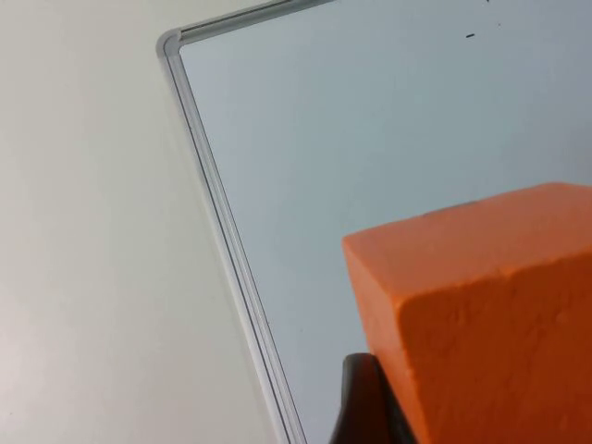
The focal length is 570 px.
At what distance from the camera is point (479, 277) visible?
0.079 meters

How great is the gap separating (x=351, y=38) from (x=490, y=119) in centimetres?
13.2

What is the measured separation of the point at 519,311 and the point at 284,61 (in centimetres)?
41.8

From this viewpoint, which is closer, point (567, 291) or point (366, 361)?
point (567, 291)

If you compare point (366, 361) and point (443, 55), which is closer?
point (366, 361)

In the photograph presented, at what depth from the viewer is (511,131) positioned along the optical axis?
442 mm

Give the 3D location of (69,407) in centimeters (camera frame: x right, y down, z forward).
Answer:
(-15.1, 11.5, 37.6)

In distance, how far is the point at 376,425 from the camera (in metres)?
0.083

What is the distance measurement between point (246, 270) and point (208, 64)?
0.180 m

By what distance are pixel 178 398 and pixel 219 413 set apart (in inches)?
1.14

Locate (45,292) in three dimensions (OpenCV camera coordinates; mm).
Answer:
(-179, 43, 403)

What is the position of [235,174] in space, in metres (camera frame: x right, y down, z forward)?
(-0.049, -0.044, 0.432)

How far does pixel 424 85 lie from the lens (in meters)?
0.458

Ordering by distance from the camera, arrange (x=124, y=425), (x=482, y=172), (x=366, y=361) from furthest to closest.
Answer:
1. (x=482, y=172)
2. (x=124, y=425)
3. (x=366, y=361)

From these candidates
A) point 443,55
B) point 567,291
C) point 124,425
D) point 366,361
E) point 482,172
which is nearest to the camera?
point 567,291

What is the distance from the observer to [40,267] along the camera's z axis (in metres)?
0.409

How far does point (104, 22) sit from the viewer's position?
486mm

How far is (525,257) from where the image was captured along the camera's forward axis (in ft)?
0.271

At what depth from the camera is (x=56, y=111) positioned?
455mm

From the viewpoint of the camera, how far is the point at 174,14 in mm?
489

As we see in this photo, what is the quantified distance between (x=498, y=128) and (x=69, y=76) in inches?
13.59

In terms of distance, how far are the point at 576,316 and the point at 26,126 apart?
45.8cm
